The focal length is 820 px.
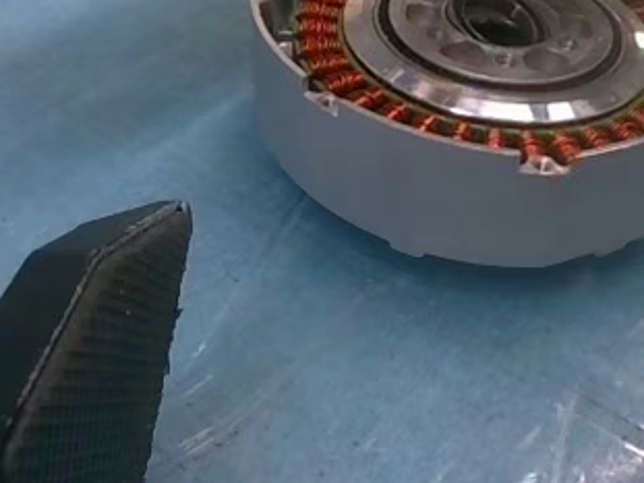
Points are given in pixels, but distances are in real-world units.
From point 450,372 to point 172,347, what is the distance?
4.5 cm

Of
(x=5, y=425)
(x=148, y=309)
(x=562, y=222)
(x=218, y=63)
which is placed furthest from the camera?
(x=218, y=63)

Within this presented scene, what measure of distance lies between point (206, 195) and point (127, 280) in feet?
0.25

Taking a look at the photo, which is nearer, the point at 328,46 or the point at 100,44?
the point at 328,46

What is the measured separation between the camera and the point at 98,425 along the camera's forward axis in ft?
0.26

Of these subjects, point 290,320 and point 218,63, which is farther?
point 218,63

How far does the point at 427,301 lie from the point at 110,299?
2.88 inches

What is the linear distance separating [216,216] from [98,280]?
0.08 meters

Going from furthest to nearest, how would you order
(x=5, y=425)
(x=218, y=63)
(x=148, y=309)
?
(x=218, y=63) → (x=148, y=309) → (x=5, y=425)

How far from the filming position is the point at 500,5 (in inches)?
5.87

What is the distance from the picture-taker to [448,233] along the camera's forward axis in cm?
12.5

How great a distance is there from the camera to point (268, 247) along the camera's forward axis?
15.2 cm

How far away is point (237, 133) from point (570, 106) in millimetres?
74

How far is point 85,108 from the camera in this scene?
18.0 cm

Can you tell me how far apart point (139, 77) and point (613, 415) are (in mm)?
124

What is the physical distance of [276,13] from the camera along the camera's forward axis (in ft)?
0.51

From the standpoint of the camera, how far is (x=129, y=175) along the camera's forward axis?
0.17 m

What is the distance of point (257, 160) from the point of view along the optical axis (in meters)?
0.17

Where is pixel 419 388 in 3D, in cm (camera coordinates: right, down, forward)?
(1.5, 2.3, 13.1)

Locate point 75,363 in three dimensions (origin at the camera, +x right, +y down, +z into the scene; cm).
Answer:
(-2.1, 1.0, 7.3)

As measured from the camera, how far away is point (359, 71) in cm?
13.5

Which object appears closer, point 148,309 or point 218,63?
point 148,309

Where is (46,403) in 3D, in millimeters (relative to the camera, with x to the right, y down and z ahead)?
(-22, 13, 68)
